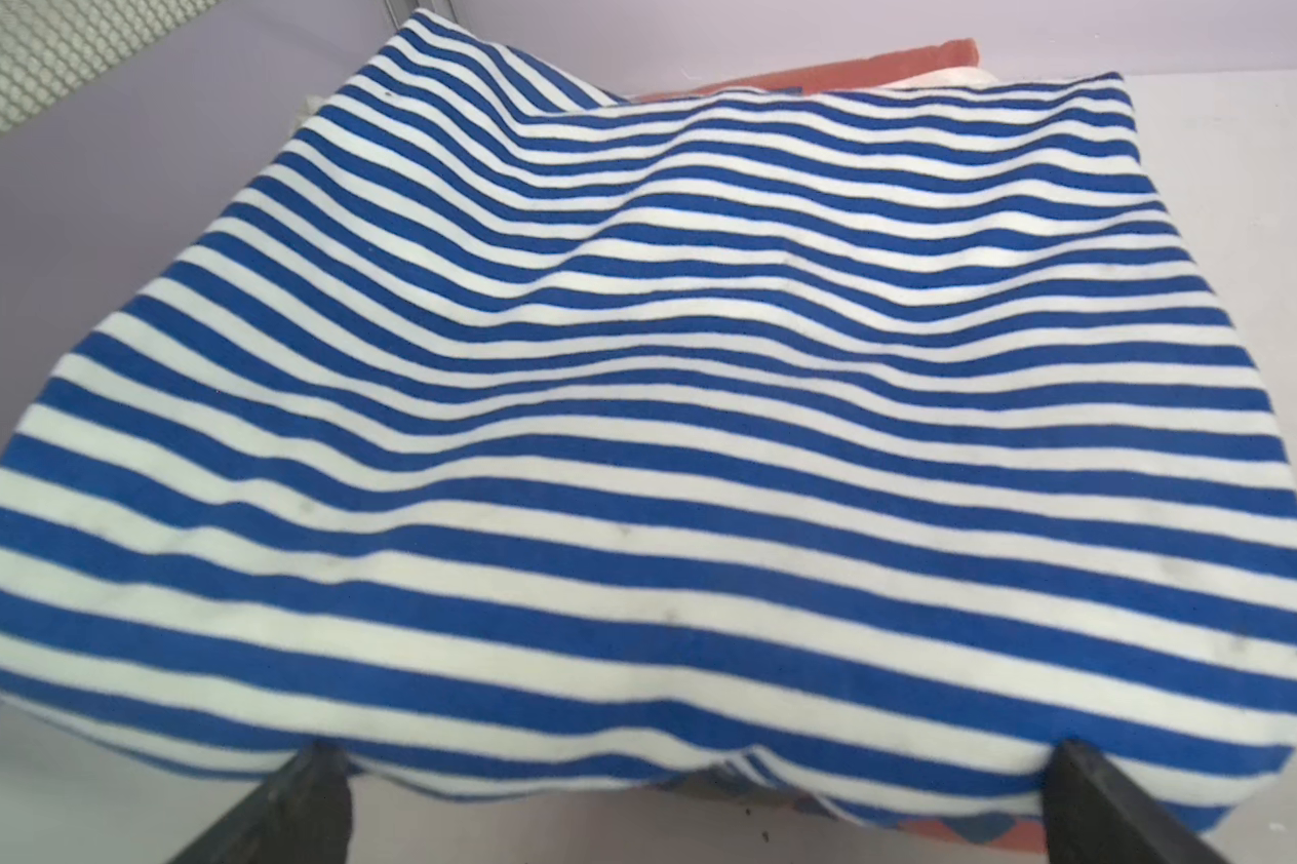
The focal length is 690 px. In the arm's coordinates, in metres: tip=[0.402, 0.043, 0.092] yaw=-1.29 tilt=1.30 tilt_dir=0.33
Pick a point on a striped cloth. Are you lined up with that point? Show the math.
Striped cloth: pixel (622, 442)
Where the gripper would land if lowered straight down: (699, 794)
Gap right in the image ≈ -0.011 m
Gap up in the image ≈ 0.047 m
Image right, in the arm's axes = (cos(yaw), sin(yaw)) = (cos(-1.29), sin(-1.29)) = (0.277, -0.961)
Image up, in the arm's axes = (-sin(yaw), cos(yaw)) = (0.961, 0.277)
Move = gap right × image right + gap up × image up = -0.011 × (0.277, -0.961) + 0.047 × (0.961, 0.277) = (0.042, 0.024) m
Goal = tip + move = (0.402, 0.043) + (0.042, 0.024) = (0.444, 0.067) m
Length of the move = √(0.042² + 0.024²) = 0.048 m
Lined up (within 0.02 m)? 0.048 ≥ 0.02, so no
